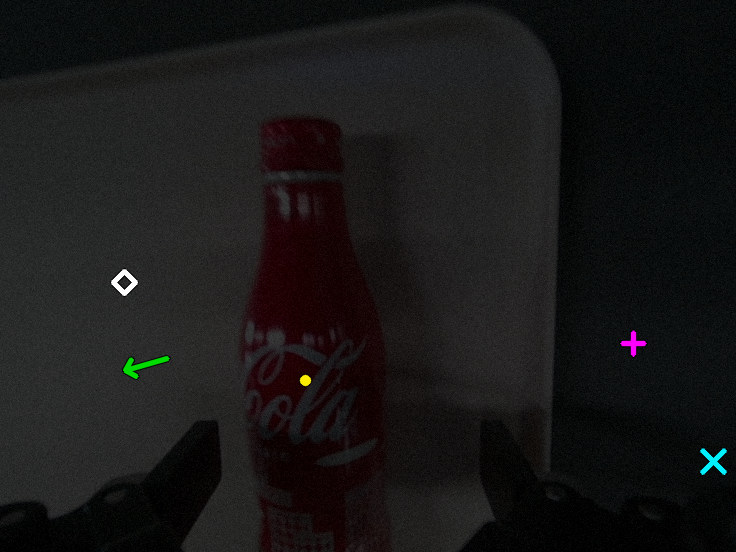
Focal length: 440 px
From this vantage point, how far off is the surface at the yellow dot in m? 0.147 m.
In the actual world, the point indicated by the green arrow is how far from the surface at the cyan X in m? 0.271 m.
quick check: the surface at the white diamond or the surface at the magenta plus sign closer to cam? The surface at the magenta plus sign.
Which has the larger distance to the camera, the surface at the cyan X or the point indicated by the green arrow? The point indicated by the green arrow.
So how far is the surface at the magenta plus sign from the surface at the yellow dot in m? 0.122 m.
